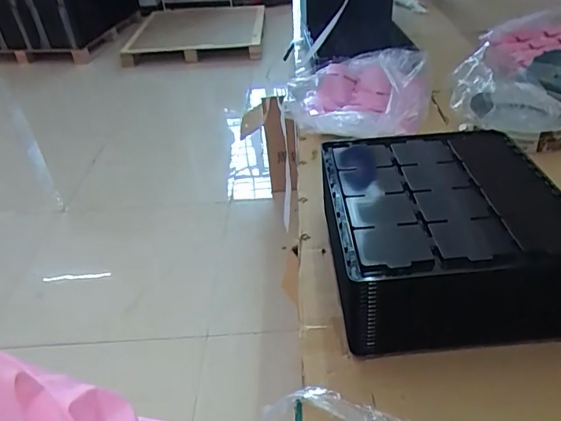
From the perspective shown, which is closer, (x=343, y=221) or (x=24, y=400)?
(x=24, y=400)

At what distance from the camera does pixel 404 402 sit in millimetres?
643

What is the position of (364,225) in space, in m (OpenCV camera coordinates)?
(0.119, 0.021, 0.683)

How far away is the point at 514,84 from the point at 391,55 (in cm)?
42.8

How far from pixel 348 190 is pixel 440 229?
16.4 cm

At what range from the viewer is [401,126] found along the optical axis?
4.080ft

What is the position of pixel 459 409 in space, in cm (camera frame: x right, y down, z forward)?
(24.1, 26.8, 63.8)

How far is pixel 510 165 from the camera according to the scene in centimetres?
80.5

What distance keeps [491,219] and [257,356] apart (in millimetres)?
1225

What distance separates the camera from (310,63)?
5.512ft

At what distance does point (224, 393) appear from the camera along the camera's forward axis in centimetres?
178.6

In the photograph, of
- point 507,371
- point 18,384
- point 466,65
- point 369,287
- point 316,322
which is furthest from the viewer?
point 466,65

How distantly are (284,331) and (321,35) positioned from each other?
3.407ft

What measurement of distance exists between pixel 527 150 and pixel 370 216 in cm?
62.1

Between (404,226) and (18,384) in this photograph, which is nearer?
(18,384)

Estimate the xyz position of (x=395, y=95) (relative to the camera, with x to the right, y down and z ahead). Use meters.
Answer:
(0.301, -0.301, 1.257)

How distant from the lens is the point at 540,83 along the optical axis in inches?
49.22

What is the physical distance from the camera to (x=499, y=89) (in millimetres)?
1183

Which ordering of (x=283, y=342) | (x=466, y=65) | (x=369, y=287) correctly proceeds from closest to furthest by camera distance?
(x=369, y=287)
(x=466, y=65)
(x=283, y=342)

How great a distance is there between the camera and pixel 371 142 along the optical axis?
889 millimetres

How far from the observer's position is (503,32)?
171.9 cm

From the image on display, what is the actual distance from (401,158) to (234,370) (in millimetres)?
1190
